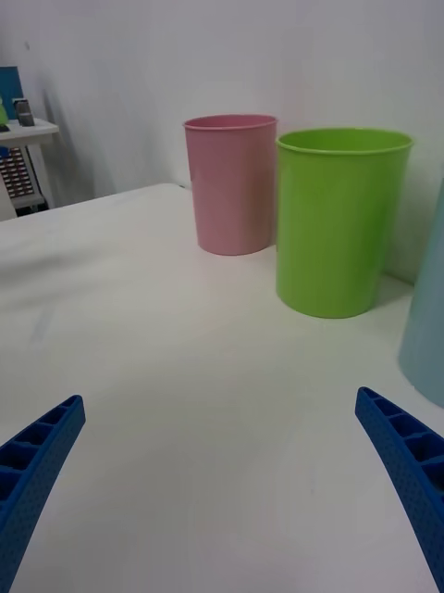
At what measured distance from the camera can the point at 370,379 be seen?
16.01 inches

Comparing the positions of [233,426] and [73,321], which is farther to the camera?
[73,321]

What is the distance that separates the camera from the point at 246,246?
2.232ft

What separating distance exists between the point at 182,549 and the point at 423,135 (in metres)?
0.539

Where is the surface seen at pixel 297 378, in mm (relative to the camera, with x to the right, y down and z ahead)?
(90, 90, 414)

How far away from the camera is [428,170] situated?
48.3cm

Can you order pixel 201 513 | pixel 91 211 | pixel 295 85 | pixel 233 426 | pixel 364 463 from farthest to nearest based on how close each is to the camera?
1. pixel 91 211
2. pixel 295 85
3. pixel 233 426
4. pixel 364 463
5. pixel 201 513

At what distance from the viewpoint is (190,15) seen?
743 millimetres

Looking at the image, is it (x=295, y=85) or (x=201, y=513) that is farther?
(x=295, y=85)

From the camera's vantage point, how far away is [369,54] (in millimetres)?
488

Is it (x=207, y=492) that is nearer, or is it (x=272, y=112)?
(x=207, y=492)

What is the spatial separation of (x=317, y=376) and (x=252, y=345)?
92 millimetres

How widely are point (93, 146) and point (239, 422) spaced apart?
1.474m

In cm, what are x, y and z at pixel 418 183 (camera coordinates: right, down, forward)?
(27.9, -16.1, 50.2)

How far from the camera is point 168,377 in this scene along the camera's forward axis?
42.5 cm

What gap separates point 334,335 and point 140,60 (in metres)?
0.919

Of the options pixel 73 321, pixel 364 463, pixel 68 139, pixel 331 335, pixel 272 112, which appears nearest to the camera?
pixel 364 463

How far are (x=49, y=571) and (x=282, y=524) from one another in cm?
17.8

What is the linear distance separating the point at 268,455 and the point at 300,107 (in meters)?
0.552

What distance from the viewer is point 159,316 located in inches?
20.92

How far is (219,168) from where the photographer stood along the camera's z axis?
59.4 cm

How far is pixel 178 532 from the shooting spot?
0.929 feet

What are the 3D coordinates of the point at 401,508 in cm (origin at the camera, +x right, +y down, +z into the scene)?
(14.8, 16.8, 28.9)
